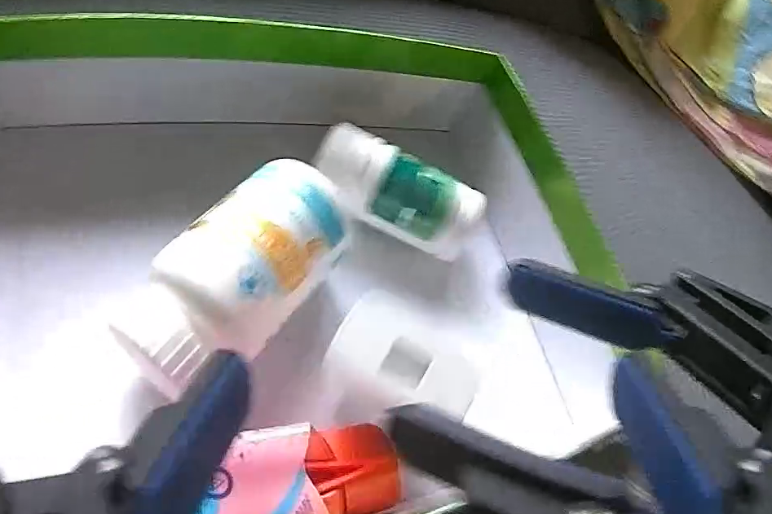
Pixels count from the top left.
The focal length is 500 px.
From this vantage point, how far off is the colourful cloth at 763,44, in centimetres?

59.4 centimetres

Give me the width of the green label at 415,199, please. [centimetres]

3.4 centimetres

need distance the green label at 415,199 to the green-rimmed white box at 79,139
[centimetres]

17.0 centimetres

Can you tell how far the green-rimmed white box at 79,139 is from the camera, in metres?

0.196 metres

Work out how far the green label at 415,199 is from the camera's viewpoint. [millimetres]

230 millimetres

